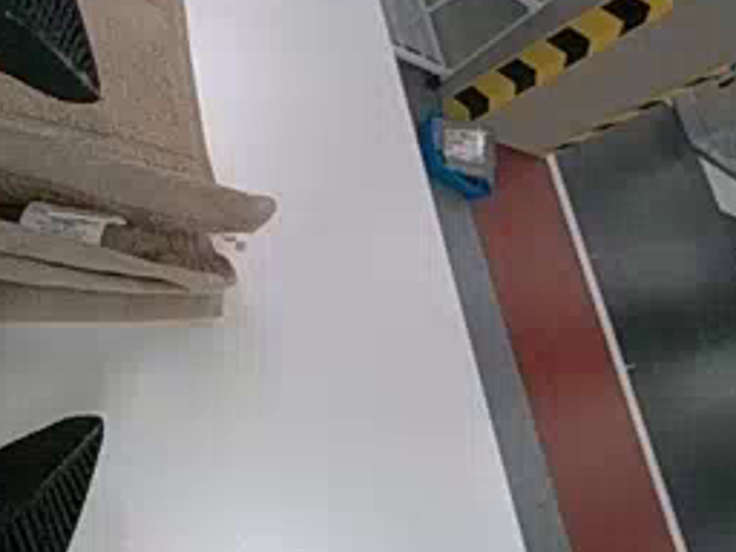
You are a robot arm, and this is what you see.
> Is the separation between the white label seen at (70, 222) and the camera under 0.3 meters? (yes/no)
Yes.
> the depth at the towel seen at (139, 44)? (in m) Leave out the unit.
0.258
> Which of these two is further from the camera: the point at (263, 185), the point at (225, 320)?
point at (263, 185)
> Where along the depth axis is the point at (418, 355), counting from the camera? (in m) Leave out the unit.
0.358
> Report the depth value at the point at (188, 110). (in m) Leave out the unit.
0.270
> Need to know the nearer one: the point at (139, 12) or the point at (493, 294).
point at (139, 12)
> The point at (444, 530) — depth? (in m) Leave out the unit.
0.325
